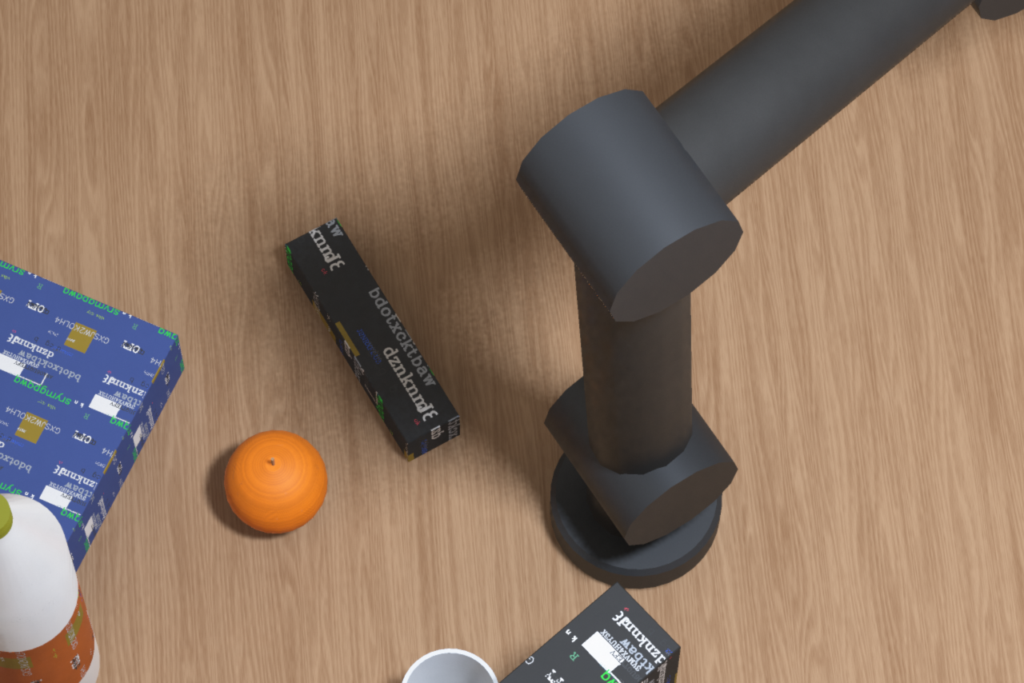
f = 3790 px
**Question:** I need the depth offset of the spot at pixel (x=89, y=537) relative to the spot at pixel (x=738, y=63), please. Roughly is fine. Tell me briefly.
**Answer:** Depth difference is 0.4 m.

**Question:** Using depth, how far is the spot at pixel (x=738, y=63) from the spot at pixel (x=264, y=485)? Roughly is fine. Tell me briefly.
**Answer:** That's roughly 0.6 m.

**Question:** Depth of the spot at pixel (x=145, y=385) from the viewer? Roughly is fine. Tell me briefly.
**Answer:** Looks like 2.8 m.

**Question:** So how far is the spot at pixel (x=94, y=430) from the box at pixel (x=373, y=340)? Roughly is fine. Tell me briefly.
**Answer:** I'd say 0.2 m.

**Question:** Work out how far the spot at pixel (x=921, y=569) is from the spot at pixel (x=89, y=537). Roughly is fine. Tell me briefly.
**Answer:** Looks like 0.6 m.

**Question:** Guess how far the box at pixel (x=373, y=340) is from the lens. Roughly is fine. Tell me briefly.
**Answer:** Roughly 2.9 m from the viewpoint.

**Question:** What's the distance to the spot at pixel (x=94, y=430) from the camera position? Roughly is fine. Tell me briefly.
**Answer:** It's roughly 2.8 m from the lens.

